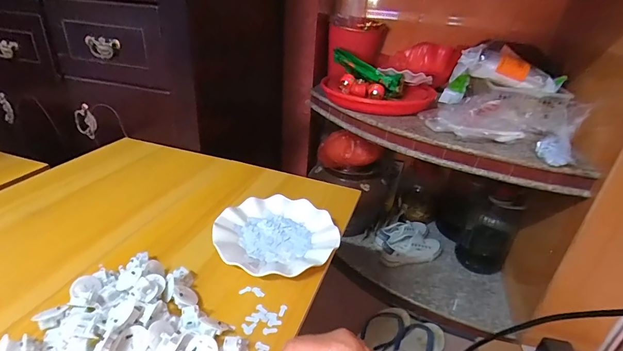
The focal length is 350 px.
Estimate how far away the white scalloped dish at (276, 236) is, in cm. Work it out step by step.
Edge pixels: (211, 231), (340, 238)
True size ≈ 20.1 cm
Apparent size = √((340 − 211)² + (238 − 231)²) = 129 px
Distance from the camera = focal length × true size ÷ apparent size = 350 × 20.1 ÷ 129 = 54.5 cm
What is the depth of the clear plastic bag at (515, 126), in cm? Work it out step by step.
Edge pixels: (418, 114), (574, 160)
True size ≈ 40.8 cm
Apparent size = √((574 − 418)² + (160 − 114)²) = 163 px
Distance from the camera = focal length × true size ÷ apparent size = 350 × 40.8 ÷ 163 = 87.6 cm
